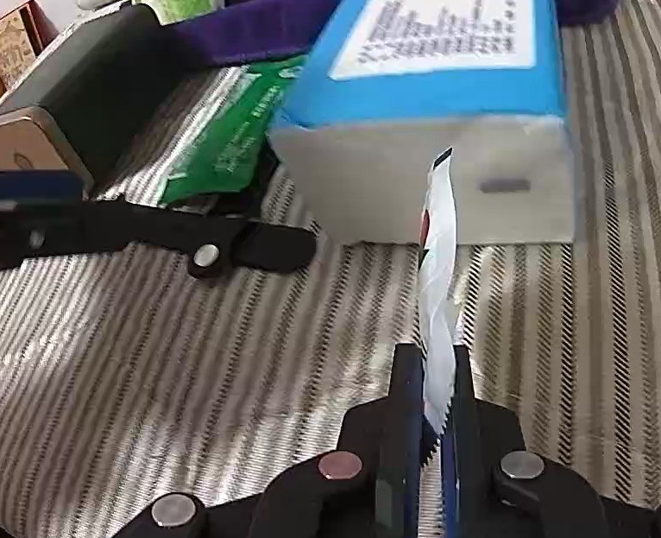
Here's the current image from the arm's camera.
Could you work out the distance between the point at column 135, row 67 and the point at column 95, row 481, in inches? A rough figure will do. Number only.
9
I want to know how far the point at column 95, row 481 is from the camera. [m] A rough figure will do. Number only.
0.18
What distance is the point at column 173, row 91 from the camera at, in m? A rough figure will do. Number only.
0.34
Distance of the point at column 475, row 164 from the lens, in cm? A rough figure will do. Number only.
15
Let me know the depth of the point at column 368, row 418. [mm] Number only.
96
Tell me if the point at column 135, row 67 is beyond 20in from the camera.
No.
